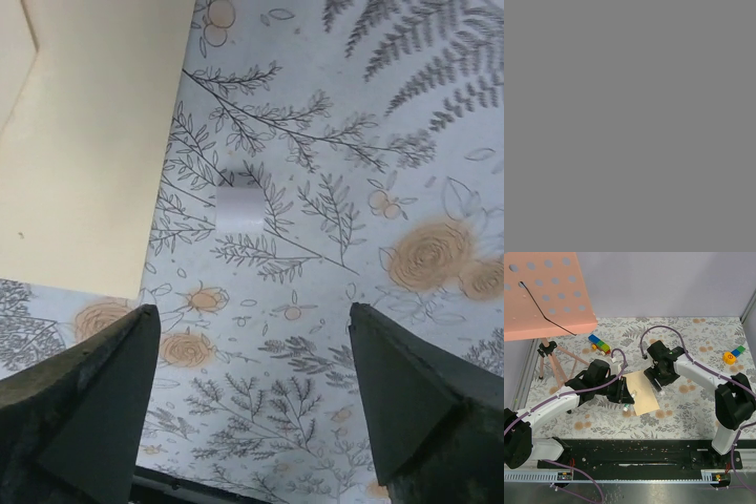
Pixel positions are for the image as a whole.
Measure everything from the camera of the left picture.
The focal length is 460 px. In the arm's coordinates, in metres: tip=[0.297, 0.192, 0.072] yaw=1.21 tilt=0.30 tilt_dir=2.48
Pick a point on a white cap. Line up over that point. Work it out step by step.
White cap: at (237, 203)
Where the gripper would land: (241, 217)
Error right in the picture ≈ -0.001 m
Error up in the picture ≈ 0.006 m
Picture right, in the arm's axes = (cos(yaw), sin(yaw)) = (cos(1.21), sin(1.21)) = (0.353, 0.936)
Picture up, in the arm's axes = (-sin(yaw), cos(yaw)) = (-0.936, 0.353)
Move = error right × picture right + error up × picture up = -0.001 × (0.353, 0.936) + 0.006 × (-0.936, 0.353) = (-0.006, 0.001) m
Goal = tip + move = (0.297, 0.192) + (-0.006, 0.001) = (0.291, 0.193) m
Length of the move = √((-0.006)² + 0.001²) = 0.006 m
Lined up before moving (within 0.02 m)? 0.006 < 0.02, so yes
